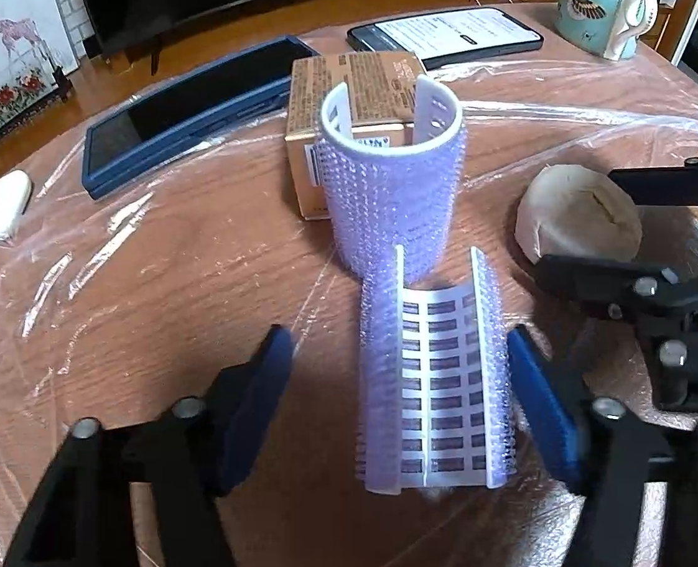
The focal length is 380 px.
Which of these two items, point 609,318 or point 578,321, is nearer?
point 609,318

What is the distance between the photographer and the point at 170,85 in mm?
202

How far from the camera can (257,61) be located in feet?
0.666

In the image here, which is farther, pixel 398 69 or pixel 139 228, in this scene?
pixel 139 228

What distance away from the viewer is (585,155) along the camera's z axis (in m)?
0.169

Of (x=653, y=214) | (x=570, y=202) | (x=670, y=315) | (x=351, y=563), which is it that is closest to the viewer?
(x=670, y=315)

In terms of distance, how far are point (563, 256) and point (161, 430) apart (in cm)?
13.2

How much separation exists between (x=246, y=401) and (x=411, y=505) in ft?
0.216

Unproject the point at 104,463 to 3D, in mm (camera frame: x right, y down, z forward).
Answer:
(-55, 41, 65)

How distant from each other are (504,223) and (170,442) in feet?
0.483

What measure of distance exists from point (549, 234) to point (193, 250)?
0.479 ft

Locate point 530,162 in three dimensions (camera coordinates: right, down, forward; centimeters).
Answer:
(9.0, -6.0, 16.9)

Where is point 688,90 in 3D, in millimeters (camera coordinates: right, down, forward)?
(297, -164, 203)

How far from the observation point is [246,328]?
0.465 feet

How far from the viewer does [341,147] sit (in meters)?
0.088

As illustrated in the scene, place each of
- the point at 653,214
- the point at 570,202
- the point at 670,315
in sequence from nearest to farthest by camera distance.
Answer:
the point at 670,315, the point at 570,202, the point at 653,214

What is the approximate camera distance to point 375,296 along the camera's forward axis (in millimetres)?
109

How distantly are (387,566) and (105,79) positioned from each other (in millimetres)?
1269

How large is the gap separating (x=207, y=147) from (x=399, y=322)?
0.153 meters

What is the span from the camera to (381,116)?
0.398 feet

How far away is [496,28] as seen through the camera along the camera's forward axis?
0.743 feet

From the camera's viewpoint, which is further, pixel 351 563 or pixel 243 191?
pixel 243 191

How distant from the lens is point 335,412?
0.410 feet
